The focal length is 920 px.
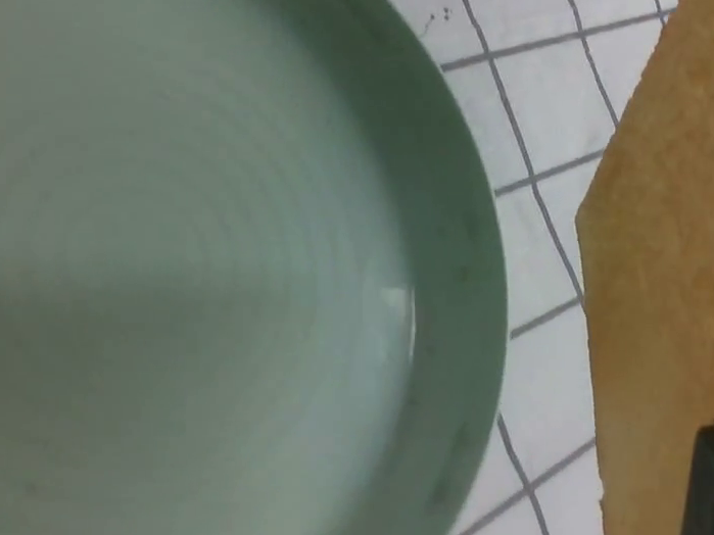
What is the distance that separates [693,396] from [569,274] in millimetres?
164

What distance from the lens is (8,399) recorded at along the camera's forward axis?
0.191 meters

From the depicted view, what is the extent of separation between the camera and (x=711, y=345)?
117 millimetres

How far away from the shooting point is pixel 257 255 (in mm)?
227

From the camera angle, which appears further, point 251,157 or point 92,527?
point 251,157

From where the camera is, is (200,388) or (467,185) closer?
(200,388)

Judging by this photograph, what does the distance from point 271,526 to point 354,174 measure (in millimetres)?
91

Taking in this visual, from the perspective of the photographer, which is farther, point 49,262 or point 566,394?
point 566,394

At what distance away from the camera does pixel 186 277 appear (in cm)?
21.7

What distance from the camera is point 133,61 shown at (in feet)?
0.726

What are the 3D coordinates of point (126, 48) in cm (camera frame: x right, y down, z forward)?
(-5.4, -5.1, 22.1)

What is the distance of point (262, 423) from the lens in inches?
8.58

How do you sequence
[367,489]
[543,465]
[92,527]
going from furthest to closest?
[543,465]
[367,489]
[92,527]

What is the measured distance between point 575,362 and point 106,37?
0.529ft

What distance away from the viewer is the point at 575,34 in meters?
0.317

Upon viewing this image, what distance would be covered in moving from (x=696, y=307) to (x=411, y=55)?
0.471 ft

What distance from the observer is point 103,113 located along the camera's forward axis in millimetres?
215

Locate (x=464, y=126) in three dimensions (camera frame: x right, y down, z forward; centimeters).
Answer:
(2.9, -3.8, 24.9)

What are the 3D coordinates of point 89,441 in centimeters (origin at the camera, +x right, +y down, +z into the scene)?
(-5.5, 3.6, 19.7)

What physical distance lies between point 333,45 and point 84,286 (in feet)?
0.301

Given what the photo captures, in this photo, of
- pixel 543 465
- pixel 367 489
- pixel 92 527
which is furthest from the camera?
pixel 543 465

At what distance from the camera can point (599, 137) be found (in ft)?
1.020

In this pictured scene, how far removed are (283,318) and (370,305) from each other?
25 millimetres
